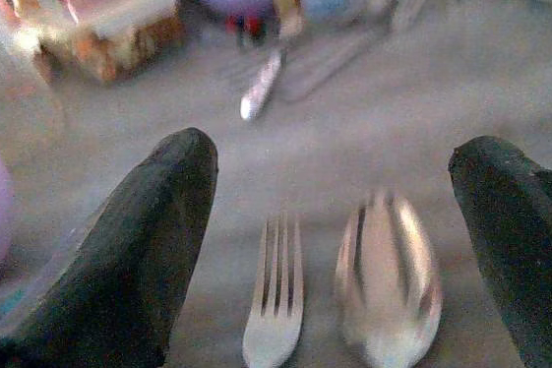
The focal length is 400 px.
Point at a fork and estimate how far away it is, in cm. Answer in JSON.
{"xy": [275, 310], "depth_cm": 16.0}
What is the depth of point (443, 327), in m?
0.14
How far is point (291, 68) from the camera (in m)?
0.33
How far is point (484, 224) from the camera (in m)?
0.09
